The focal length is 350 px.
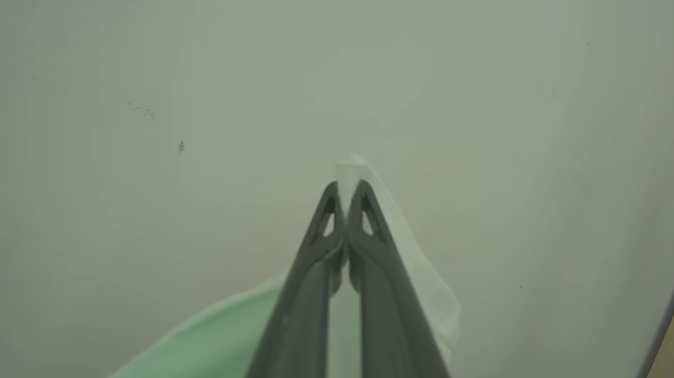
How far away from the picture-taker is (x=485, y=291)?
1.706ft

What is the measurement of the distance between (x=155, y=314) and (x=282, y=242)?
0.12m

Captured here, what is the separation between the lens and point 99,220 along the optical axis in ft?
0.84

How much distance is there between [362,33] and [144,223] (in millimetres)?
296

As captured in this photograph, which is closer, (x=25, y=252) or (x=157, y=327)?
(x=25, y=252)

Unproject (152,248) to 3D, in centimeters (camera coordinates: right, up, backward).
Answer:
(-15.0, -4.9, -28.0)

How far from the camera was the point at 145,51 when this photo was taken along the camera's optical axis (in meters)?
0.25

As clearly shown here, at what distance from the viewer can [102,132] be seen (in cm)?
24.9

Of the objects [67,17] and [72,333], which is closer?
[67,17]

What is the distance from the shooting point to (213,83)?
0.919 feet

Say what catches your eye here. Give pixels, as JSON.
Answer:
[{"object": "pale cloth", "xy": [200, 364]}]

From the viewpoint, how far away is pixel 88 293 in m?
0.26

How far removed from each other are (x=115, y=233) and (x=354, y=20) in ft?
1.03

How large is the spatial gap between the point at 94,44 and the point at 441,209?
1.382ft

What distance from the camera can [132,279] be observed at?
27.6cm

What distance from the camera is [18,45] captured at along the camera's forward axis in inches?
8.52

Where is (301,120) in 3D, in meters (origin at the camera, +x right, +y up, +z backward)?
(-0.035, 0.070, -0.341)
